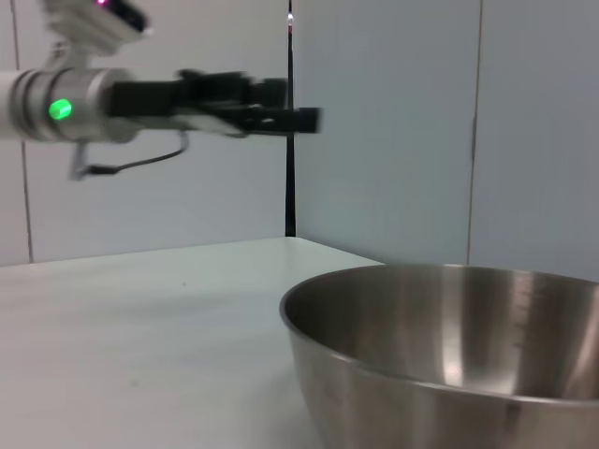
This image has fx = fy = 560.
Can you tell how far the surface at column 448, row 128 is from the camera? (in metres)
~0.678 m
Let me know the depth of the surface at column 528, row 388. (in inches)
~14.0 in
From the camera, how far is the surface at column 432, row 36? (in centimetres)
~68.3 cm
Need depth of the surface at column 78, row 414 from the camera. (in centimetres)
~37.1 cm
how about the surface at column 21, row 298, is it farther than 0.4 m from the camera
Yes
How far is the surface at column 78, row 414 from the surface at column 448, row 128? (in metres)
~0.502 m
